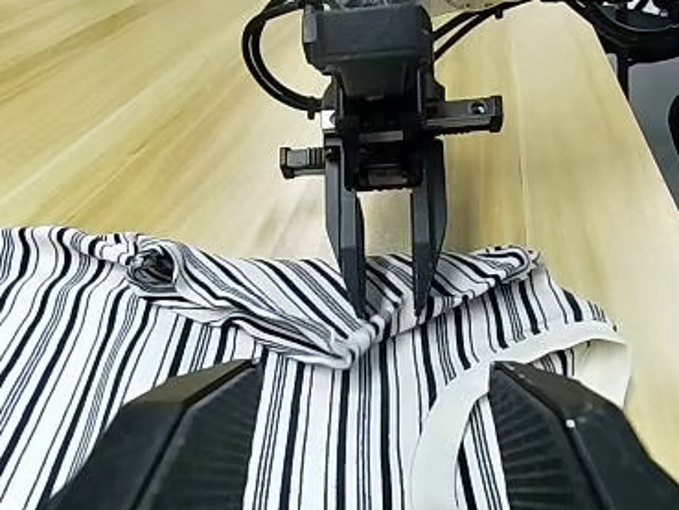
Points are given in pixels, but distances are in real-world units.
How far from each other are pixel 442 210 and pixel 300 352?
9.1cm

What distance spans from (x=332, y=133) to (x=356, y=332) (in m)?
0.089

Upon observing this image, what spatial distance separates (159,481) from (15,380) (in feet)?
0.659

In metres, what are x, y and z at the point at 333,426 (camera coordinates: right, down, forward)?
(-0.002, 0.065, 0.207)

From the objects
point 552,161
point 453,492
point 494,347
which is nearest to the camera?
point 453,492

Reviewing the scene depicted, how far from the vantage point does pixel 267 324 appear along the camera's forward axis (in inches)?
10.04

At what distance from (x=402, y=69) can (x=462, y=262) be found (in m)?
0.105

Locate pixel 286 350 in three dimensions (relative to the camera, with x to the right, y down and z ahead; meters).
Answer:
(-0.023, 0.042, 0.241)

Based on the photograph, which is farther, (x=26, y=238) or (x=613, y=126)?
(x=613, y=126)

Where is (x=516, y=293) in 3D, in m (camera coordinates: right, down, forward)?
(0.089, 0.019, 0.274)

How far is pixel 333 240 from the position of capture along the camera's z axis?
25.7 cm

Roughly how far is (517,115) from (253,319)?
1.094 ft

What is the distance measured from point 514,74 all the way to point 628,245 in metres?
0.311

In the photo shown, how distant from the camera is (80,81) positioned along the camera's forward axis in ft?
1.685

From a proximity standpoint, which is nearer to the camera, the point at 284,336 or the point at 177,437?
the point at 177,437

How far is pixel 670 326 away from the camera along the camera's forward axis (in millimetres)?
257

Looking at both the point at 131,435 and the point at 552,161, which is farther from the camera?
the point at 552,161

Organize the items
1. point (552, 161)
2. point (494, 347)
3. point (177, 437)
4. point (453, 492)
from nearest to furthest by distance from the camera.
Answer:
point (177, 437)
point (453, 492)
point (494, 347)
point (552, 161)

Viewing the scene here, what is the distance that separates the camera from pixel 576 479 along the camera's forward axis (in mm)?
59

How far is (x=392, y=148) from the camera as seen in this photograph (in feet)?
0.857

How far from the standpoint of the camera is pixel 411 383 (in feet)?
0.738

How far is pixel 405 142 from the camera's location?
0.258m

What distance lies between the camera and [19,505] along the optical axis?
18.1cm
